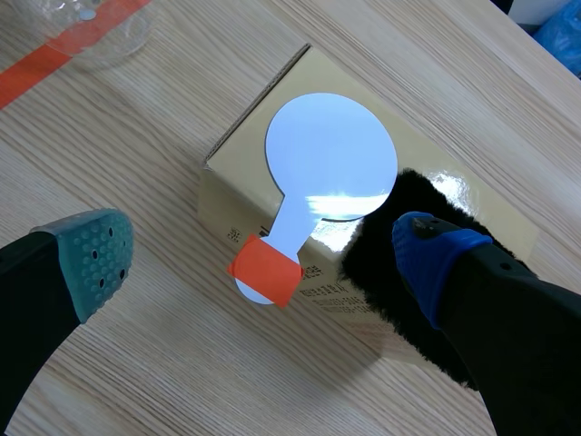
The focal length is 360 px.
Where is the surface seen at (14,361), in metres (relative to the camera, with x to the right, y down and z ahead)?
(-0.059, 0.031, 0.074)

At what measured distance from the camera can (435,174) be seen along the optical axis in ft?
0.648

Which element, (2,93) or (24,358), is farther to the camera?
(2,93)

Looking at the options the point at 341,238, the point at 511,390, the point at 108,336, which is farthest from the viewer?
the point at 108,336

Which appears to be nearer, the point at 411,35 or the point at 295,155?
the point at 295,155

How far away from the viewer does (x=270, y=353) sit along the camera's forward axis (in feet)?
0.811

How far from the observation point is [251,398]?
23.6 centimetres

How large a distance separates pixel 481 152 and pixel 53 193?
1.225 feet

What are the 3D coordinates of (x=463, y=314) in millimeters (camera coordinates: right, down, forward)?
(42, 25, 89)

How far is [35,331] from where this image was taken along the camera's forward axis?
7.9cm

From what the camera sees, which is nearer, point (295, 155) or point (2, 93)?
point (295, 155)

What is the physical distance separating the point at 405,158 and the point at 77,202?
0.698 ft

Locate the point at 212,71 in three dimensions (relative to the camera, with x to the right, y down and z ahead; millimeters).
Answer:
(-69, -120, 292)

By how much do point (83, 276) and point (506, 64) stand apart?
1.539 feet

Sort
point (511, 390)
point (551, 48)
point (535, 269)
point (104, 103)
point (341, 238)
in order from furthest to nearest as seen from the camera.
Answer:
point (551, 48), point (535, 269), point (104, 103), point (341, 238), point (511, 390)

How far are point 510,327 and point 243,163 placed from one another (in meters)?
0.128

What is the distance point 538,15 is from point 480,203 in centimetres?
179.5

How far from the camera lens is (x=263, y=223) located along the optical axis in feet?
0.580

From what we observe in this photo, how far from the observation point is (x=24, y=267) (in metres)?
0.074

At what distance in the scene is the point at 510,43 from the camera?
41.6 centimetres

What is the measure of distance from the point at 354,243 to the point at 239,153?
0.231 ft

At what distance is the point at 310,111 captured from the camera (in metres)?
0.185

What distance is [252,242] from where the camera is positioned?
0.160 meters
